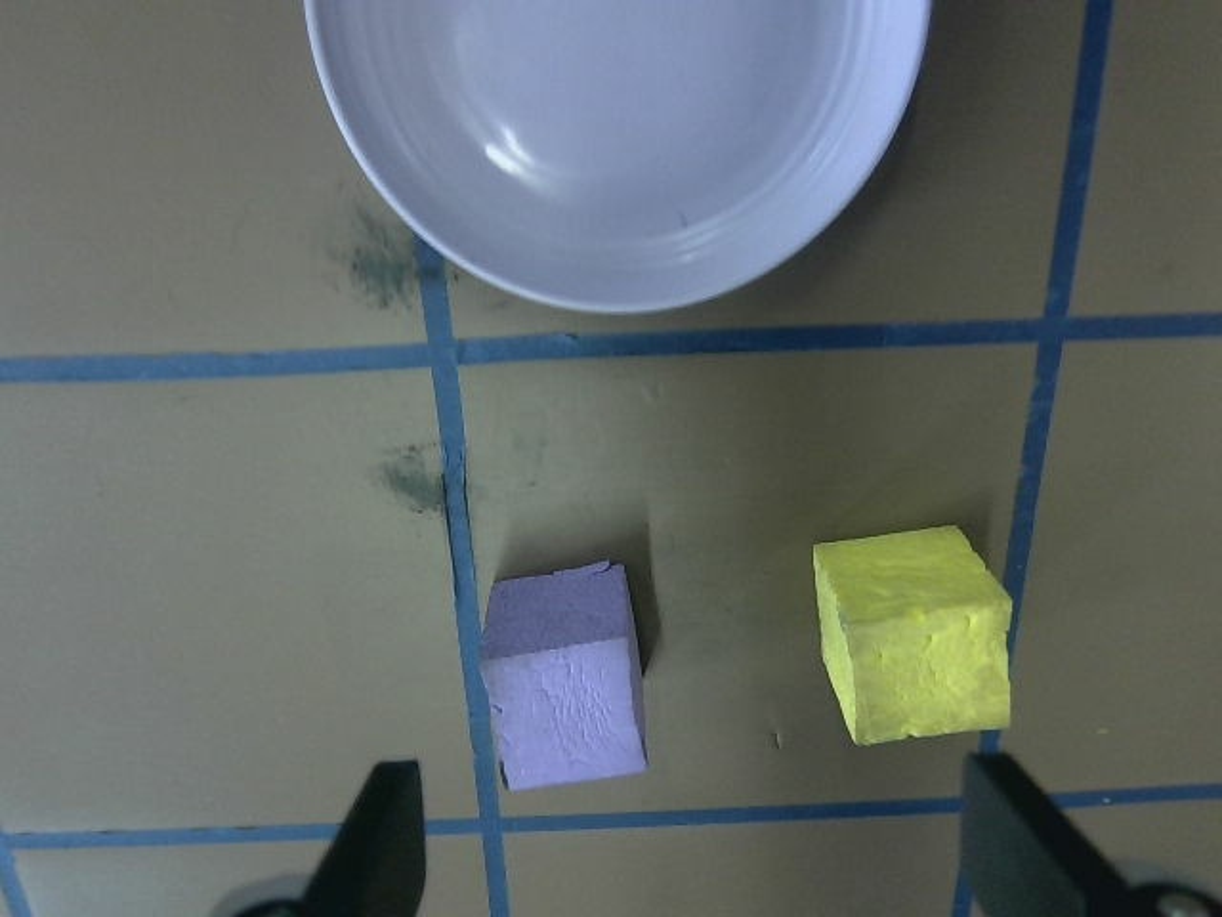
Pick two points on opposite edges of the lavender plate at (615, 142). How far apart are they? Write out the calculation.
Actual size ≈ 17.5 cm
Edge pixels: (354, 156), (881, 156)
Size in the image = 881 - 354 = 527 px
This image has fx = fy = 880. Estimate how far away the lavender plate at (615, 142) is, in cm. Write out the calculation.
Distance = focal length · actual size / size in the image = 880 · 17.5 / 527 = 29.2 cm
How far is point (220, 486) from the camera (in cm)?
36.1
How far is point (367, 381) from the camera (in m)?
0.35
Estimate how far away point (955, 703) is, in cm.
33.8
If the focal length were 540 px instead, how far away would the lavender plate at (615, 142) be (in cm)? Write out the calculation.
Distance = focal length · actual size / size in the image = 540 · 17.5 / 527 = 17.9 cm
